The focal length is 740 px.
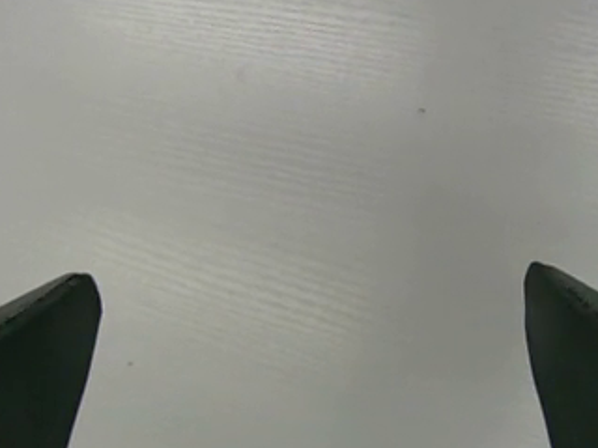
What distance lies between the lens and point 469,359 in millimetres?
336

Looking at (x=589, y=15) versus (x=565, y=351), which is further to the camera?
(x=589, y=15)

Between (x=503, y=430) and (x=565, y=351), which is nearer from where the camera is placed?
(x=565, y=351)

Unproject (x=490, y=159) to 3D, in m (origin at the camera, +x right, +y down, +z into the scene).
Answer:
(0.085, -0.029, 0.322)

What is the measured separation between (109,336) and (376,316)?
0.145 meters

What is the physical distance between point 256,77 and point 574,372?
10.26 inches

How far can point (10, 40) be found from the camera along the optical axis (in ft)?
1.296

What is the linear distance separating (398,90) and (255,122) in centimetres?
7.1

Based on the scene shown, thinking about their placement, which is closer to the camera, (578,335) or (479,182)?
(578,335)

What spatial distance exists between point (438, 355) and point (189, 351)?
127mm

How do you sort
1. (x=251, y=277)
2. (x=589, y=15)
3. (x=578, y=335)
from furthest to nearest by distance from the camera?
1. (x=251, y=277)
2. (x=589, y=15)
3. (x=578, y=335)

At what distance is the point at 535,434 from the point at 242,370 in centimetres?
14.3

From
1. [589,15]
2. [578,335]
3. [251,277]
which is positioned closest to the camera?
[578,335]

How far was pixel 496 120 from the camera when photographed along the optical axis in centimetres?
31.9

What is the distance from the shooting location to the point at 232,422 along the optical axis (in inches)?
14.95

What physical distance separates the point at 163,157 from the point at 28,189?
0.273 ft

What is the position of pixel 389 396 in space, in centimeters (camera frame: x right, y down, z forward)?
(4.3, 8.1, 35.1)

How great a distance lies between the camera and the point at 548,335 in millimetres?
133

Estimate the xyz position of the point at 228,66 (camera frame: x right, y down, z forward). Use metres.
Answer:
(-0.034, -0.076, 0.356)

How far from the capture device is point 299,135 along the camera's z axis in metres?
0.349

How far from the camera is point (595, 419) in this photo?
109 millimetres

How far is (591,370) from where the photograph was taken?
0.110 m

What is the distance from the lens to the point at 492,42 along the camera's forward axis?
0.316 meters
